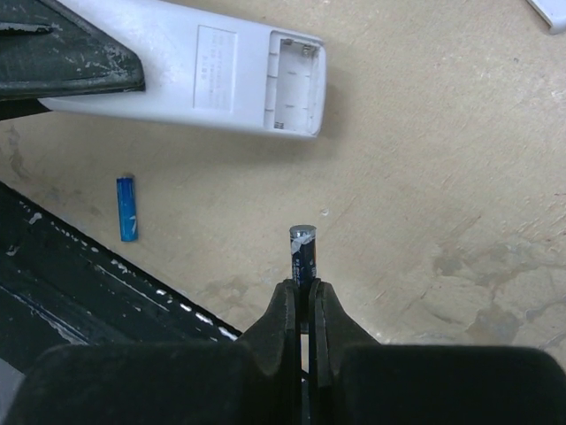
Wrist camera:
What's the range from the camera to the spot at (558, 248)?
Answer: 20.4 centimetres
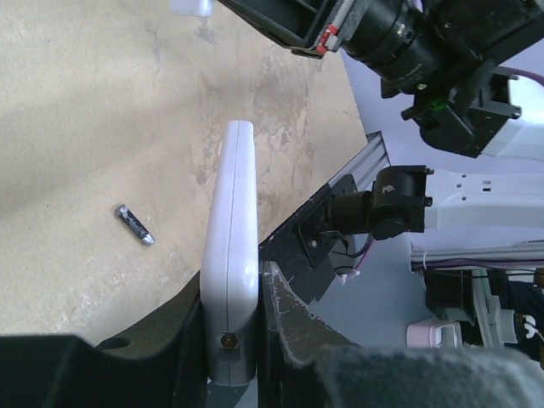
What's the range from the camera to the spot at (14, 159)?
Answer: 24.7 centimetres
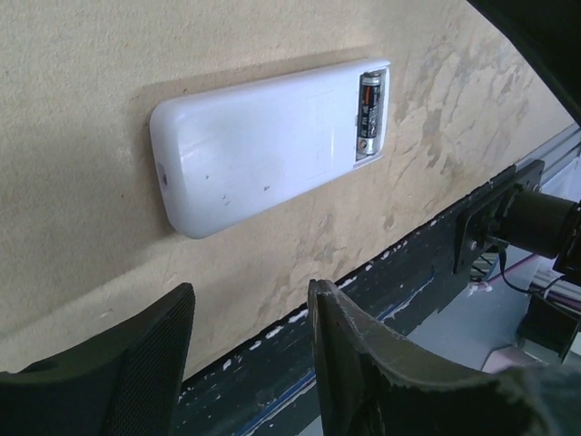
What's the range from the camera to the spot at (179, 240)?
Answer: 16.8 centimetres
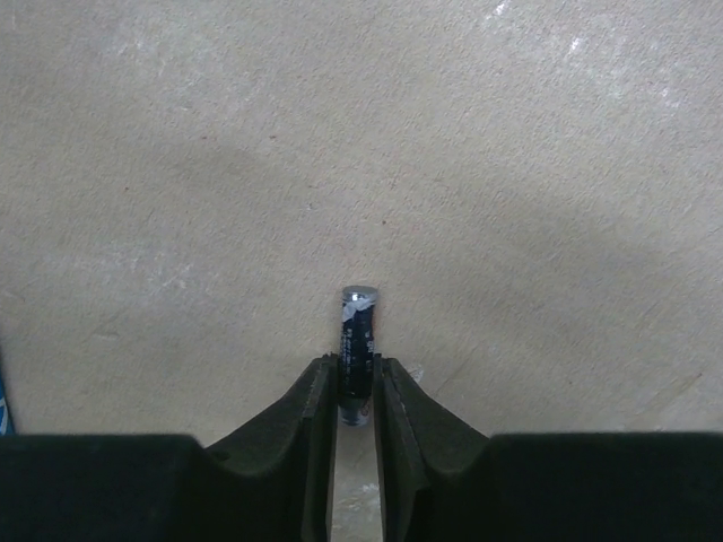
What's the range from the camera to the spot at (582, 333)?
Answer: 15.2 centimetres
